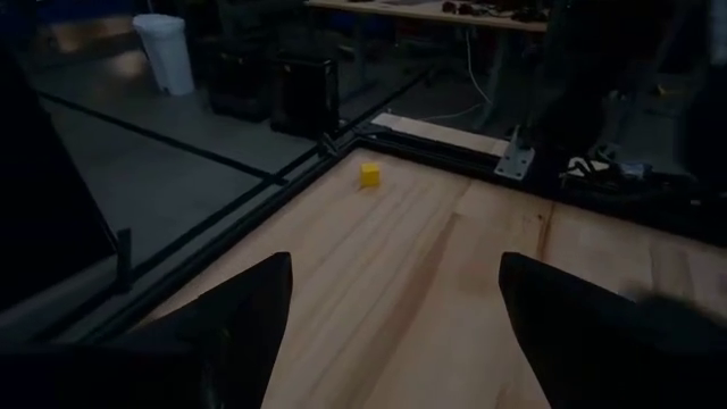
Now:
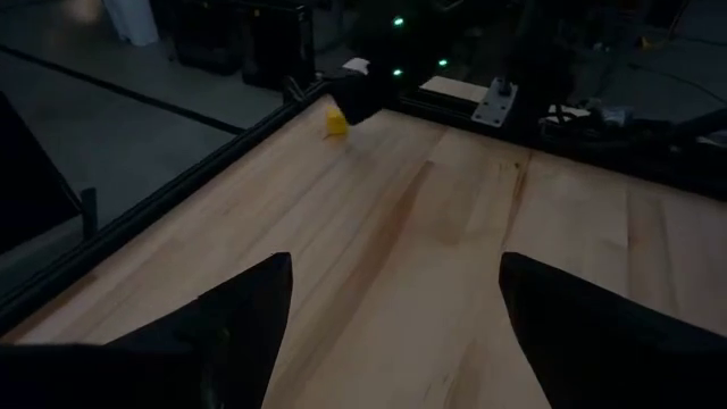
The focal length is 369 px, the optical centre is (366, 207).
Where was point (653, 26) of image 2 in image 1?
[669, 74]
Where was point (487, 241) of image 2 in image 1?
hidden
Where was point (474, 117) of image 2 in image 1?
[496, 171]
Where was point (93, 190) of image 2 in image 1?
[128, 231]
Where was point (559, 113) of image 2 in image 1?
[579, 166]
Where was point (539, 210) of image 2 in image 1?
[563, 262]
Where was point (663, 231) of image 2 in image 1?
[690, 284]
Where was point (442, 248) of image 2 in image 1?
[471, 298]
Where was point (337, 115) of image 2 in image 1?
[372, 170]
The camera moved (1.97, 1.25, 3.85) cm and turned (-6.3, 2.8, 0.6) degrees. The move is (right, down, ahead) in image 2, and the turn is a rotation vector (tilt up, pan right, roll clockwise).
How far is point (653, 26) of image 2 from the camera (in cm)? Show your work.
Same point in image 1: (669, 74)
Lens distortion: small
Without the rotation = (669, 74) rotated by (6.3, -2.8, -0.6) degrees = (651, 29)
Disparity in y = 29 − 26 = 3 px, too small to triangulate
Depth by eye ≈ 312.5 cm
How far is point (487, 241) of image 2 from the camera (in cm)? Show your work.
Same point in image 1: hidden, so can't triangulate
Depth by eye ≈ 44.6 cm
